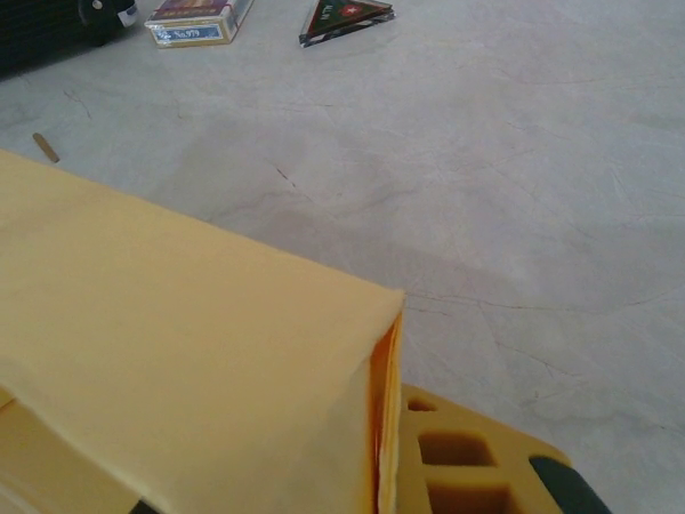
Would a small move of the gripper to the camera's right take it farther from the thin wooden stick at (39, 137)? Answer: yes
To centre the box at (203, 11) in the shot, which way should the camera pan, right or left? Answer: left
Moving the thin wooden stick at (39, 137) away from the photo's centre by pushing: which side is the pusher on, right or left? Answer: right
